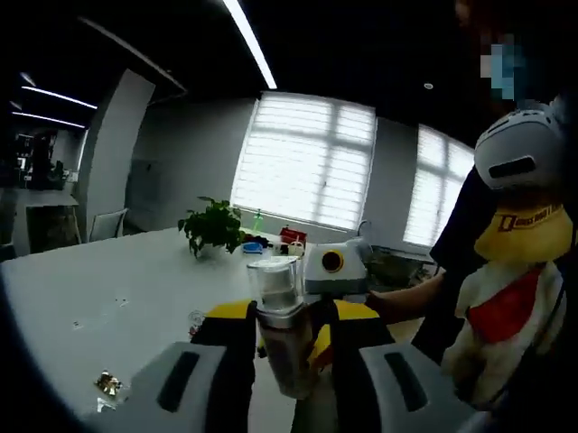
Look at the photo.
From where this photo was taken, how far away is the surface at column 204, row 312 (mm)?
534 mm

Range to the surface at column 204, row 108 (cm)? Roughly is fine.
256 cm

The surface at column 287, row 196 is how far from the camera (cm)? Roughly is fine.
253 cm

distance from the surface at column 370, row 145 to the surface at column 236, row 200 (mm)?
2039 mm

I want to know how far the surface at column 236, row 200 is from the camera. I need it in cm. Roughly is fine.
261 cm

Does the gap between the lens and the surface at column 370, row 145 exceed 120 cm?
Yes

